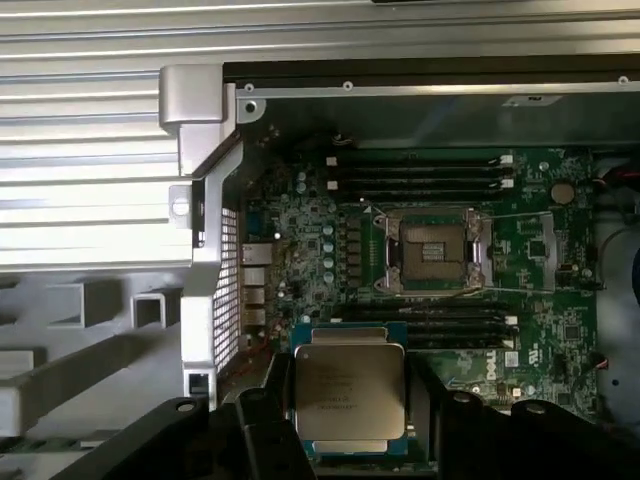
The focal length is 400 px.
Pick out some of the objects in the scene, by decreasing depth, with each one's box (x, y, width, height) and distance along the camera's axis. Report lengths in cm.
black RAM slot: [330, 157, 179, 12], 34.7 cm
black RAM slot: [329, 168, 184, 13], 34.6 cm
black RAM slot: [342, 311, 163, 13], 34.4 cm
black RAM slot: [339, 298, 171, 15], 34.4 cm
black RAM slot: [338, 179, 164, 14], 34.4 cm
black RAM slot: [339, 190, 166, 13], 34.4 cm
black RAM slot: [400, 317, 105, 14], 34.3 cm
metal CPU socket: [373, 207, 119, 90], 34.2 cm
black RAM slot: [400, 305, 110, 12], 34.1 cm
black RAM slot: [408, 331, 103, 11], 34.1 cm
black RAM slot: [409, 324, 104, 15], 34.1 cm
black RAM slot: [408, 336, 101, 14], 34.1 cm
green motherboard: [243, 148, 354, 268], 34.0 cm
metal CPU socket: [295, 342, 110, 107], 13.6 cm

